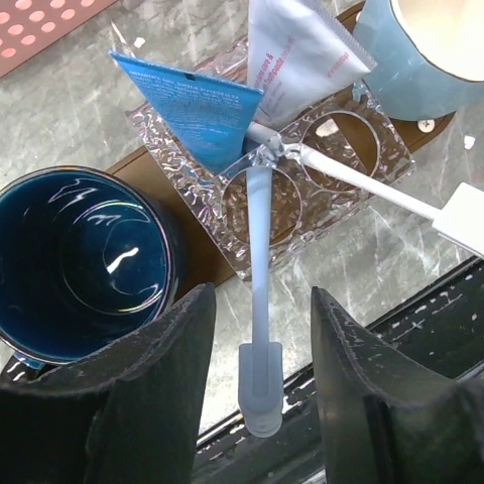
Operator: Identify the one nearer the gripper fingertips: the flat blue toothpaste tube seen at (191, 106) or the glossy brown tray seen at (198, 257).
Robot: flat blue toothpaste tube
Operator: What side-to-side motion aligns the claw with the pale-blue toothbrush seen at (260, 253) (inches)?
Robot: 0.1 left
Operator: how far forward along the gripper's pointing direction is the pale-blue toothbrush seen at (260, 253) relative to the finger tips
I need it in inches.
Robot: 1.3
